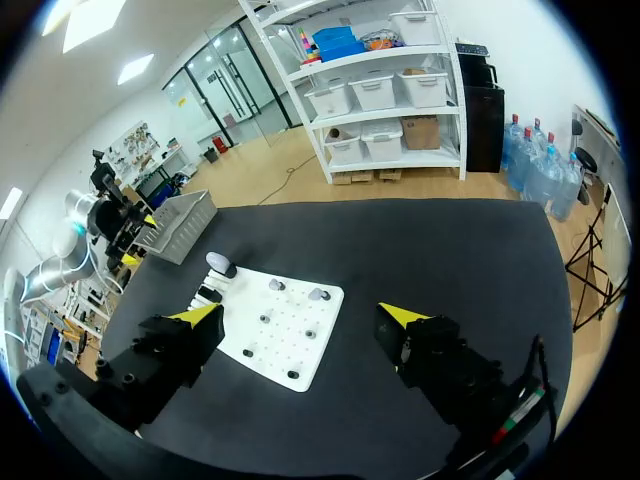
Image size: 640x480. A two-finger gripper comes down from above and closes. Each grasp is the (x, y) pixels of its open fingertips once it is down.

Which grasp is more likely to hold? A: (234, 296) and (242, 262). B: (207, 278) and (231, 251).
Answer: B

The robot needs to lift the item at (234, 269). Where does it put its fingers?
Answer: [[218, 277], [227, 256]]

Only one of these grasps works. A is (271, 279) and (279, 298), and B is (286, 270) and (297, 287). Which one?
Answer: A

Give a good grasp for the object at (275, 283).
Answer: [[269, 276], [284, 300]]

